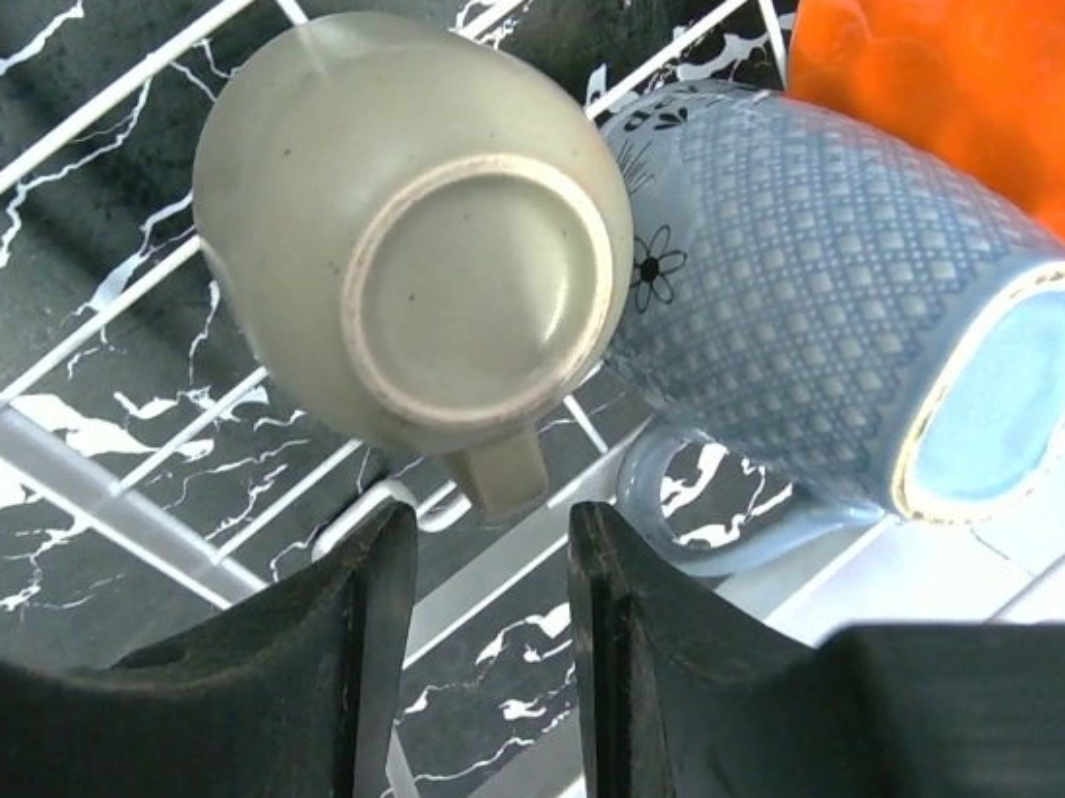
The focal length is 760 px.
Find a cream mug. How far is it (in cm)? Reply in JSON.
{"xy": [413, 214], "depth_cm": 9.4}
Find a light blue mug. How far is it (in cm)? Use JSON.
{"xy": [845, 314], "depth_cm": 11.1}
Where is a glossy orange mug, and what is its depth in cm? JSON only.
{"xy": [1000, 59], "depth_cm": 12.7}
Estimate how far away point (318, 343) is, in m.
0.099
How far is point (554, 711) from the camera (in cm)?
32.8
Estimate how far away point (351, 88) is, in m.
0.095
